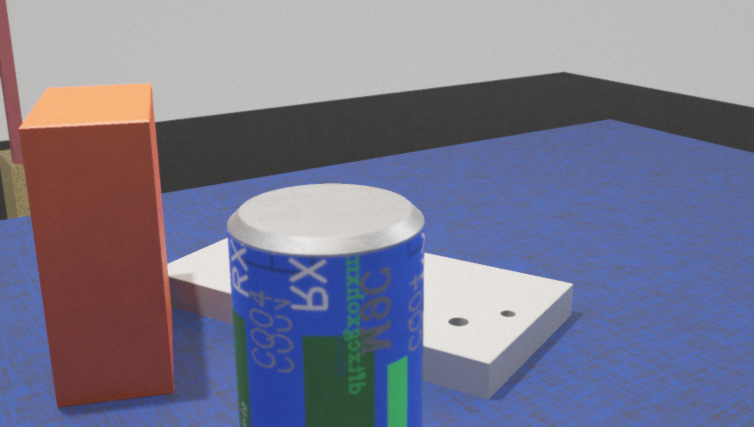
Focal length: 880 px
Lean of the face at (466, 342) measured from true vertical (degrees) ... 90°
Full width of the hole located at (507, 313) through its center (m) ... 0.008 m
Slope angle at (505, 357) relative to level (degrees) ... 90°
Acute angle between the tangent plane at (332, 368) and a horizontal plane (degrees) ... 90°
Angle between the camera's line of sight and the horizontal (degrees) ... 18°
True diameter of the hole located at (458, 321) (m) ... 0.011 m
